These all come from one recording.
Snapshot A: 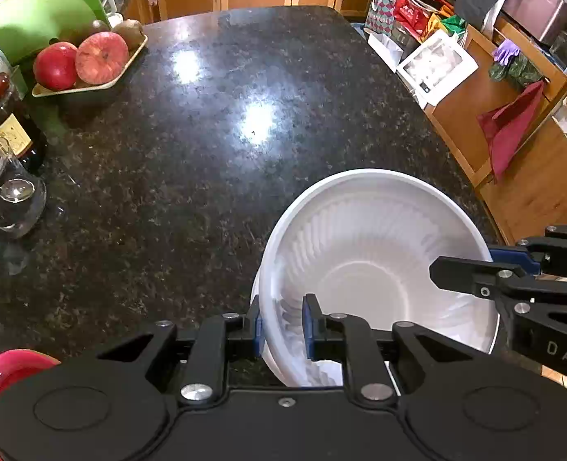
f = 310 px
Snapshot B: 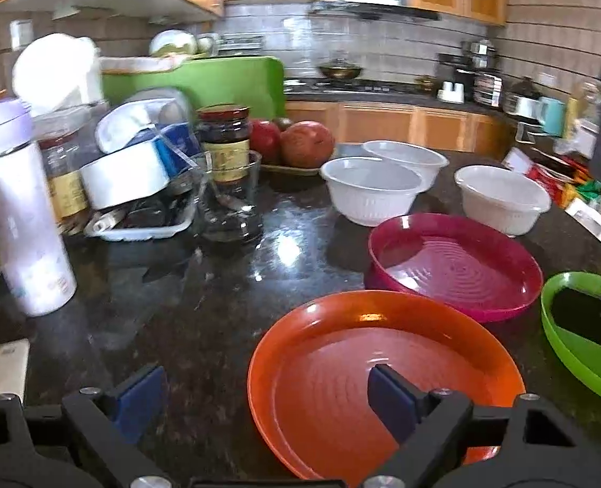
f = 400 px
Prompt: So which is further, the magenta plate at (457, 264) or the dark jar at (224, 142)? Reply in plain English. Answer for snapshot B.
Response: The dark jar is further.

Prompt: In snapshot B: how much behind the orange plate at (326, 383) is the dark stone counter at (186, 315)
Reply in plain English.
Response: 64 mm, approximately.

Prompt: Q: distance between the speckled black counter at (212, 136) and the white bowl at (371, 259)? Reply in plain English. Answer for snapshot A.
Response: 229 mm or so.

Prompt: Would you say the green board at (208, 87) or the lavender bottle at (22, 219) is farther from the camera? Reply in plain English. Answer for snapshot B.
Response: the green board

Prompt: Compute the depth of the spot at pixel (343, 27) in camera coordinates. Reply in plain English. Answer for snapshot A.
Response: It's roughly 467 mm from the lens.

